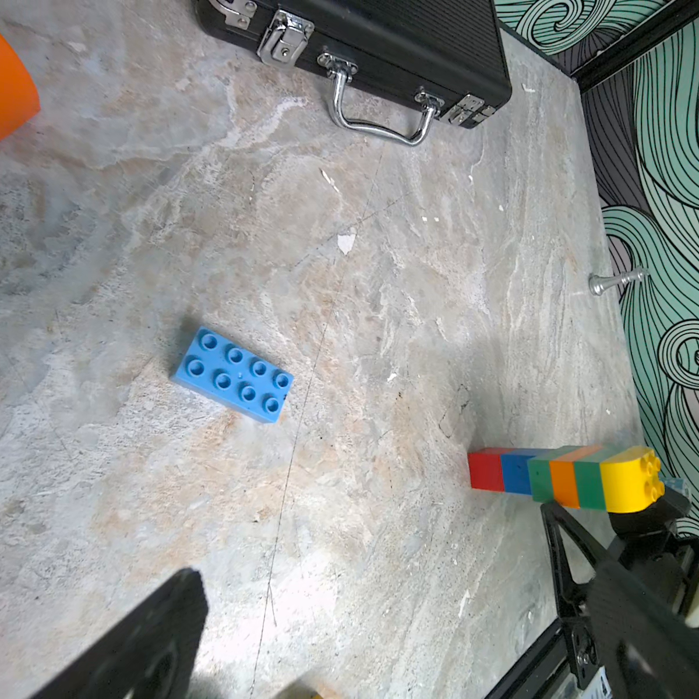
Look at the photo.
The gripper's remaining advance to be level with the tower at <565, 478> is 6.4 inches.
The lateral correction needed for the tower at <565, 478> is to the right.
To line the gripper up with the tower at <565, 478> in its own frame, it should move 5.0 inches right and 4.8 inches down.
